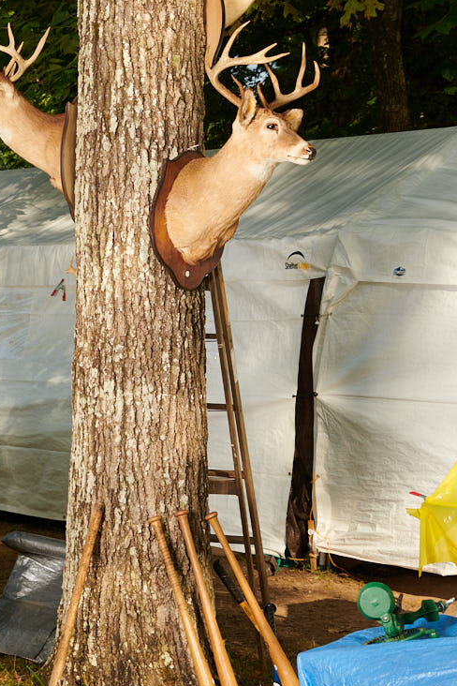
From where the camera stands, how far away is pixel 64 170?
5.21m

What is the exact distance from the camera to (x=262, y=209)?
8.98 metres

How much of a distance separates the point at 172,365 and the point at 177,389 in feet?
0.32

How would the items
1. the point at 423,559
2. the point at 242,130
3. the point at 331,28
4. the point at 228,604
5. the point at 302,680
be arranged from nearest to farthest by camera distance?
the point at 302,680
the point at 242,130
the point at 423,559
the point at 228,604
the point at 331,28

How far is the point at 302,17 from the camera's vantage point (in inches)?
431

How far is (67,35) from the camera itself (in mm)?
9215

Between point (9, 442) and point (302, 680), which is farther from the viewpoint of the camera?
point (9, 442)

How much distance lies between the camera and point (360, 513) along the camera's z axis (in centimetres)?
774

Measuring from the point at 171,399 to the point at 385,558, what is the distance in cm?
356

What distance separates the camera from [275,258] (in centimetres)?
823

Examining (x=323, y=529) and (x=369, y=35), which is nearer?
(x=323, y=529)

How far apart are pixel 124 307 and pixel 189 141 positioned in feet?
2.44

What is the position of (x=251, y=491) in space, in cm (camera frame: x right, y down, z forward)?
(11, 74, 560)

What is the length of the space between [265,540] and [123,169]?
167 inches

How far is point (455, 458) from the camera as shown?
737 centimetres

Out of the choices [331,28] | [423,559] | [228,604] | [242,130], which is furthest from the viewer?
[331,28]

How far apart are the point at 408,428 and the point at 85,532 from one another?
3.49 m

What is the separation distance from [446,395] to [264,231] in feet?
6.44

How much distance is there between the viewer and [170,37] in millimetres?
4504

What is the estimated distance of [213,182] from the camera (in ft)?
14.4

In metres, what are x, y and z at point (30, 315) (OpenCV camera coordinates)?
(-1.73, -0.24, 9.62)

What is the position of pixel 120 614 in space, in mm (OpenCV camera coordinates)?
(-429, 1070, 4435)

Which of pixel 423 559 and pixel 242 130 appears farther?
pixel 423 559
